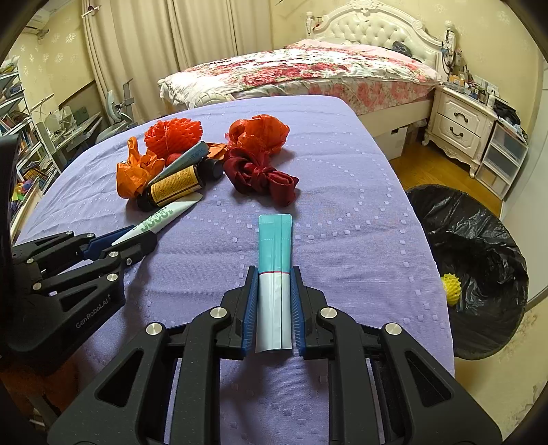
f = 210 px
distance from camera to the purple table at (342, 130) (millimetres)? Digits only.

245

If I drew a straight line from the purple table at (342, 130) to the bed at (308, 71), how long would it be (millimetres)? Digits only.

557

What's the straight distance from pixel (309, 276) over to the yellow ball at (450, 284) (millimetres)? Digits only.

285

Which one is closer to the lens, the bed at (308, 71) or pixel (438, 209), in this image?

pixel (438, 209)

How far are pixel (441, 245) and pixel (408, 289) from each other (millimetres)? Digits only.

259

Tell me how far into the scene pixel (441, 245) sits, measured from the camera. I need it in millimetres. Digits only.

275

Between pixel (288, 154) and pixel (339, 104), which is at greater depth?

pixel (339, 104)

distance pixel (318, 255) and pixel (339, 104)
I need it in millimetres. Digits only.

306

